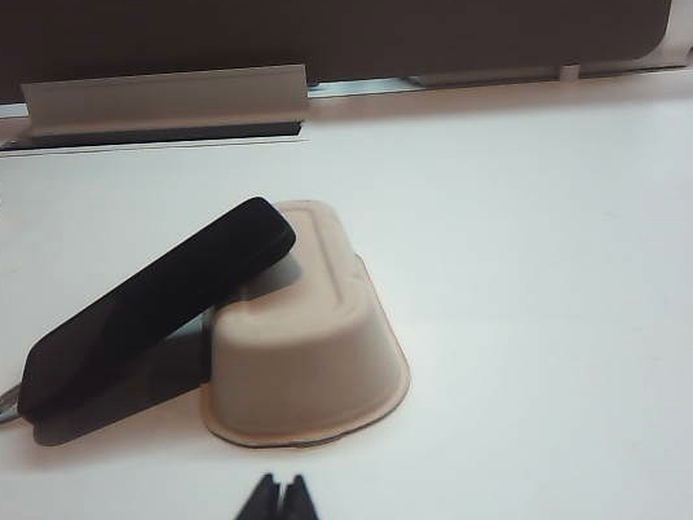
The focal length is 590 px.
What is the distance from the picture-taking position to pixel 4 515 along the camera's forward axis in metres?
0.27

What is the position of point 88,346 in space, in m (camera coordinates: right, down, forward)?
(-0.137, 0.046, 0.311)

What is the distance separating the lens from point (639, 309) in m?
0.35

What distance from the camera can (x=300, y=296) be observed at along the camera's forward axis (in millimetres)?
305

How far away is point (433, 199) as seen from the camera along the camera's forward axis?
19.68 inches

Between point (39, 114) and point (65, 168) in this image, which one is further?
point (39, 114)

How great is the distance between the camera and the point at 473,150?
58.4 cm

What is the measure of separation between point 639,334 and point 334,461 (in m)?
0.19

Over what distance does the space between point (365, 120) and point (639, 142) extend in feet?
0.95

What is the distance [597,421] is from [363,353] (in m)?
0.12

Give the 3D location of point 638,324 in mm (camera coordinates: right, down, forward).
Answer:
(167, 37, 341)

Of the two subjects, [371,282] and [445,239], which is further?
[445,239]

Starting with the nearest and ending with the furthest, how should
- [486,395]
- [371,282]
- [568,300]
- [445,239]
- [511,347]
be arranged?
1. [486,395]
2. [511,347]
3. [568,300]
4. [371,282]
5. [445,239]

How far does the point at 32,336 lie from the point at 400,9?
54.2cm

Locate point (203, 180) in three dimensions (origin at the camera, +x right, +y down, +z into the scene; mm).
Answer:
(-141, -79, 582)

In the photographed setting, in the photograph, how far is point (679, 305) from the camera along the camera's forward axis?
1.152 ft

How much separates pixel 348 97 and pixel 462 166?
0.898 ft

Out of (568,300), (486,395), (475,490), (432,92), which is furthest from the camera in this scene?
(432,92)

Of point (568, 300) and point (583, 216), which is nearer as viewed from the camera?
point (568, 300)

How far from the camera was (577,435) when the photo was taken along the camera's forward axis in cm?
27.7

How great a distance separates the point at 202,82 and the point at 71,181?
0.22 meters

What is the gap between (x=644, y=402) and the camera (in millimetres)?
291

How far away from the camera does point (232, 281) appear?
0.987 ft
